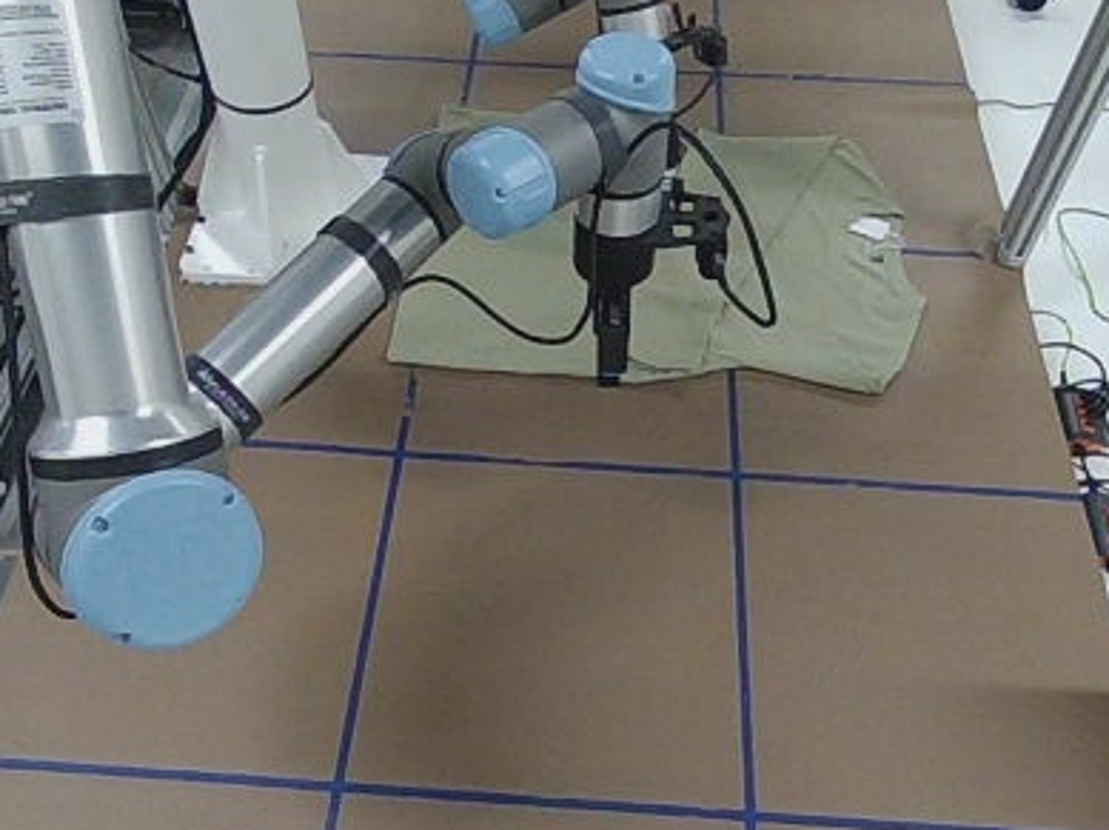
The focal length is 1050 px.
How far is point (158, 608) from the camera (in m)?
0.64
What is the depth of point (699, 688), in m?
1.08
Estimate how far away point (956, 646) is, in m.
1.11
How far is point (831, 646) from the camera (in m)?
1.11
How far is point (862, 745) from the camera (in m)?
1.05
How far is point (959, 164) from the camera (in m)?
1.56
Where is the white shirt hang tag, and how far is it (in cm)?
(868, 226), 147.3 cm
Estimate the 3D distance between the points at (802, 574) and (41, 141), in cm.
85.6
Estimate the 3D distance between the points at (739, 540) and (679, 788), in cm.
29.8
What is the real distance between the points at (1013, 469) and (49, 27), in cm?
108.5
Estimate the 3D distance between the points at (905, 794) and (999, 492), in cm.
40.0
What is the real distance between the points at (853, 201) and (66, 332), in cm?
119.2
